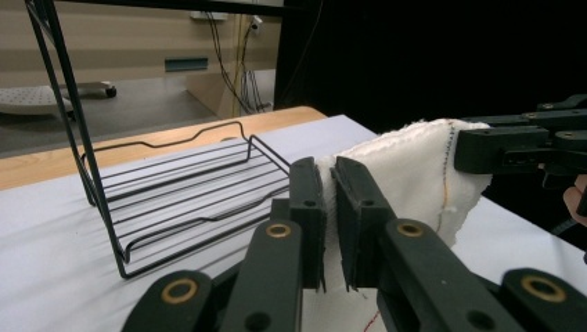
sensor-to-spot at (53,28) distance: 14.4 centimeters
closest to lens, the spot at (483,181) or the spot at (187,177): The spot at (483,181)
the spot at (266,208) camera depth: 36.2 centimeters
